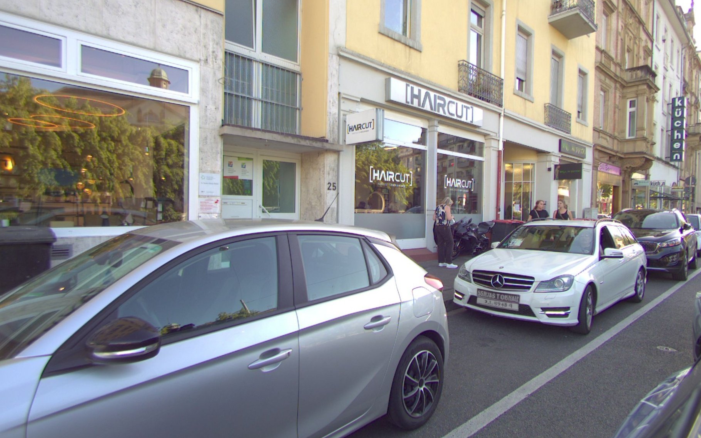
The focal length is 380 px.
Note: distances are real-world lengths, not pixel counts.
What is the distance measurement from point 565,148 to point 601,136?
15.8 feet

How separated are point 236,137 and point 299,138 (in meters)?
1.10

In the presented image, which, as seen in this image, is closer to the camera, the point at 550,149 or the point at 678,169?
the point at 550,149

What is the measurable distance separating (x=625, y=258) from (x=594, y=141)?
570 inches

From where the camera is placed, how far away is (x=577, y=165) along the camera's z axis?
14.8 m

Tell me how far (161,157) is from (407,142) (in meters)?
5.63

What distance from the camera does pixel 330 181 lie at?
7.76 m

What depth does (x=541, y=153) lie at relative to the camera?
50.7 ft

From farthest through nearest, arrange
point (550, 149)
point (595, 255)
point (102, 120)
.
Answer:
point (550, 149), point (102, 120), point (595, 255)

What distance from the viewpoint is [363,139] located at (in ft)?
24.7

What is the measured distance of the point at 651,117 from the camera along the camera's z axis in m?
21.8

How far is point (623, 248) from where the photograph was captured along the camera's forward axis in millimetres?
6077

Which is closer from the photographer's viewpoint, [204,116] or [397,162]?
[204,116]

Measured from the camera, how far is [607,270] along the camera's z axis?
534 centimetres

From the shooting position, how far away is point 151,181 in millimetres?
8307

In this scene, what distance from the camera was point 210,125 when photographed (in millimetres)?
6075

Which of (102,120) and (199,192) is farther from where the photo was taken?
(102,120)

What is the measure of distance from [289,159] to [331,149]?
39.2 inches

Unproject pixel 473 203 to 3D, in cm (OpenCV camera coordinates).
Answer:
(384, -47, 1197)

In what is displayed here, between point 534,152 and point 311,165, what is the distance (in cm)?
1108

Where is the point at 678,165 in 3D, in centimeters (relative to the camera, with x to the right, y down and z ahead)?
(2726, -429, 3206)

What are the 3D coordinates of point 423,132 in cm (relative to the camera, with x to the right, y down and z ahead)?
(196, -225, 1025)

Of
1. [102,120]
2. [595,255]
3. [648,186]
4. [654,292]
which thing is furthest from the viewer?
[648,186]
